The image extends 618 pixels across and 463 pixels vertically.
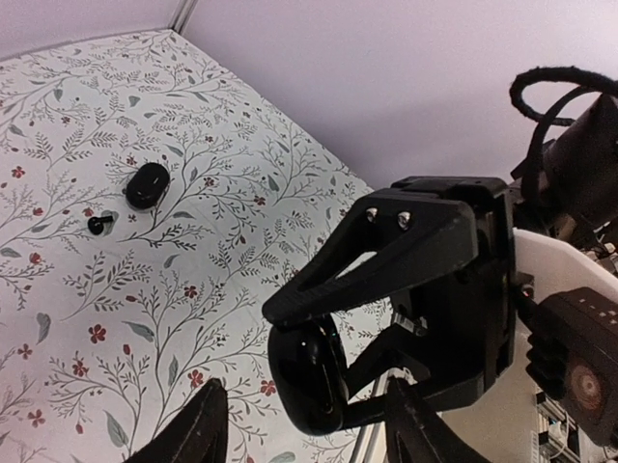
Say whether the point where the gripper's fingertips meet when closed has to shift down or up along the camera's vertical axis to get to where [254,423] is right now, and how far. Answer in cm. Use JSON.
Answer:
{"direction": "down", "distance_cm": 13.0}

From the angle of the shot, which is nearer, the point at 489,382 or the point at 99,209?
the point at 489,382

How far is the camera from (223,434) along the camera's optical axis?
0.09 metres

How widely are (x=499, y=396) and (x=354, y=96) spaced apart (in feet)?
2.19

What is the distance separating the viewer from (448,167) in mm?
643

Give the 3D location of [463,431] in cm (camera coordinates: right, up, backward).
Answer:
(23.9, -31.2, -39.7)

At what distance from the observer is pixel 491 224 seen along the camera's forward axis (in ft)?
0.40

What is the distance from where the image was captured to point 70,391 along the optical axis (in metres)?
0.19

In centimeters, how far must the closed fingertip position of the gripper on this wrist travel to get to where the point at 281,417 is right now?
23.2

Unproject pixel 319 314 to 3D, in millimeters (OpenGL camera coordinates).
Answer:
(4, -30, -108)

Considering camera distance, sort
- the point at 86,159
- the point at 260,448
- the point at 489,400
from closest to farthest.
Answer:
the point at 260,448 < the point at 86,159 < the point at 489,400

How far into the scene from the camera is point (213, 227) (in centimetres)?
37.8

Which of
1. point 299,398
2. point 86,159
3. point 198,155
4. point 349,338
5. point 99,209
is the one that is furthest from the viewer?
point 198,155

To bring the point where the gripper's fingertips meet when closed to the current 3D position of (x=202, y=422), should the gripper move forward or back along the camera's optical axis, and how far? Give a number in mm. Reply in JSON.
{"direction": "back", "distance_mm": 25}

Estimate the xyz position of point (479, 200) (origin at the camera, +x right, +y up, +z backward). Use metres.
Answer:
(0.070, 0.011, -0.120)

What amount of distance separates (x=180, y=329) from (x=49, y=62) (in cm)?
45.6

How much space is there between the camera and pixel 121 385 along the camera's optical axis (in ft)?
0.72

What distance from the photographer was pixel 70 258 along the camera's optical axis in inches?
9.95

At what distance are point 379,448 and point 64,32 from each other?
788mm

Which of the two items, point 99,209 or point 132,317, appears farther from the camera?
point 99,209

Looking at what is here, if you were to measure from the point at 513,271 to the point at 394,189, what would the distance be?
0.227 ft

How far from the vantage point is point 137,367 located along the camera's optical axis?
9.37 inches

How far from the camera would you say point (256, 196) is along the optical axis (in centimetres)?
45.4

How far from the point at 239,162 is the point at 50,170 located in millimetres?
268

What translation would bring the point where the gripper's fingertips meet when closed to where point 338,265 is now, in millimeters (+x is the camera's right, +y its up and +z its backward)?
(13, 36, -43)

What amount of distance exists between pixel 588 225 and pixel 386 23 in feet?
1.85
